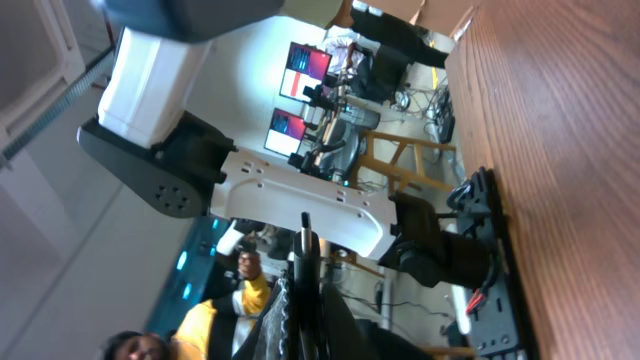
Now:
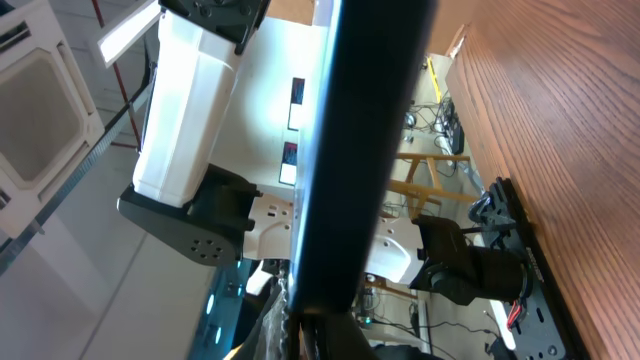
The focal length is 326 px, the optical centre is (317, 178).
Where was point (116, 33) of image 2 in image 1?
out of view
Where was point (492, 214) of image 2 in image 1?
[470, 202]
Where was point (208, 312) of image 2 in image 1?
[179, 268]
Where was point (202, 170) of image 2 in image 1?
[176, 113]
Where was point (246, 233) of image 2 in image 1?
[216, 185]
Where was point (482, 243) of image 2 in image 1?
[455, 230]
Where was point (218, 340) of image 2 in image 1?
[186, 295]
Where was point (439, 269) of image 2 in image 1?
[410, 247]
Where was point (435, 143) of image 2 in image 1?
[424, 129]
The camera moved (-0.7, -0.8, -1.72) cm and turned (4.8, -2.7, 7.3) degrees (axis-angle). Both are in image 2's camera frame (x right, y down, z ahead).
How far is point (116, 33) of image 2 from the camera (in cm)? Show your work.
Match in image 1: out of view, so can't triangulate
Depth ≈ 238.3 cm
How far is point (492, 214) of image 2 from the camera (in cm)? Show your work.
Match in image 1: (470, 202)
Lens distortion: small
With the camera's turn undone = (470, 202) rotated by (-4.8, 2.7, -7.3) degrees = (494, 209)
Shift in y = 209 - 214 = -5 px, too small to triangulate
Depth ≈ 47.9 cm
